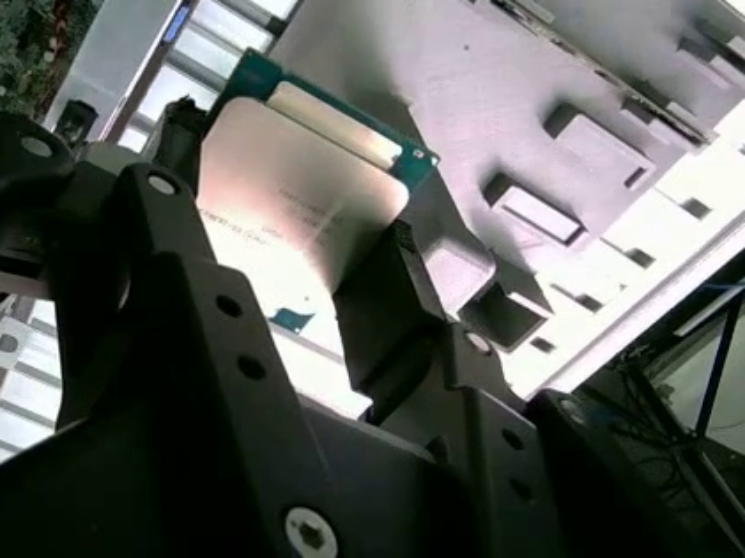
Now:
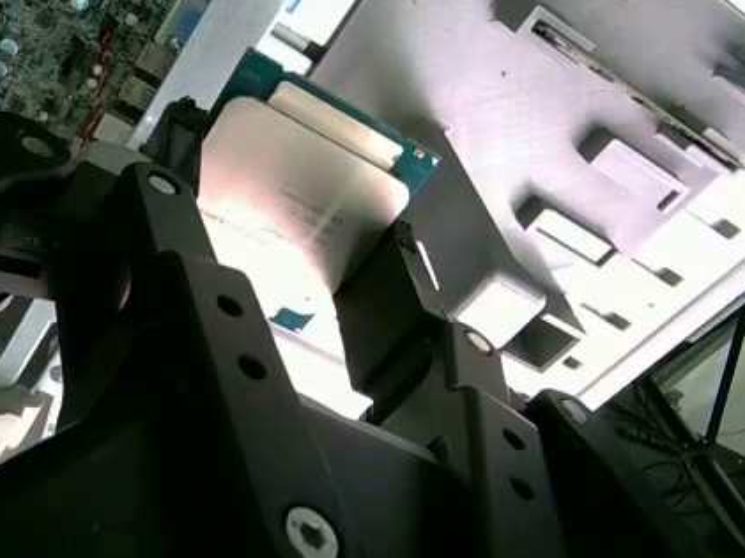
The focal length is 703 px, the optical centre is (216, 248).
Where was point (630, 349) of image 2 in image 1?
[603, 332]
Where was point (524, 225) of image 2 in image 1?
[490, 203]
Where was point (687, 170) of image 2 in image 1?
[653, 147]
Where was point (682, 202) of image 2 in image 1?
[648, 180]
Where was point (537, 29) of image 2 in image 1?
[496, 0]
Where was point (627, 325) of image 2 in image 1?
[599, 306]
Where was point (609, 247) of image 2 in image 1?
[577, 226]
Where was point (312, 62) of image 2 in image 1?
[273, 38]
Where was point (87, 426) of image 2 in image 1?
on the gripper
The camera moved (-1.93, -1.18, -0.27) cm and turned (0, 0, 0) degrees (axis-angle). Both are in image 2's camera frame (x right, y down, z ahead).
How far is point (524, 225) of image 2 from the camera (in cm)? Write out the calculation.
Same point in image 1: (490, 203)
Lens distortion: small
Without the rotation = (490, 203) rotated by (0, 0, 0) degrees = (490, 203)
Parallax in x = 490 - 524 = -34 px
Pixels from centre = 490 - 216 = 274 px
Depth = (focal length × move right - pixels from centre × move ahead) / parallax = (703 × (-1.93) - 274 × (-0.27)) / (-34) = (-1356.79 - (-73.98)) / (-34) = -1282.81 / (-34) = 37.7 cm
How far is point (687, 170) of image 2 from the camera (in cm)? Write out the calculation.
Same point in image 1: (653, 147)
Lens distortion: small
Without the rotation = (653, 147) rotated by (0, 0, 0) degrees = (653, 147)
Parallax in x = 653 - 687 = -34 px
Pixels from centre = 653 - 216 = 437 px
Depth = (focal length × move right - pixels from centre × move ahead) / parallax = (703 × (-1.93) - 437 × (-0.27)) / (-34) = (-1356.79 - (-117.99)) / (-34) = -1238.8 / (-34) = 36.4 cm
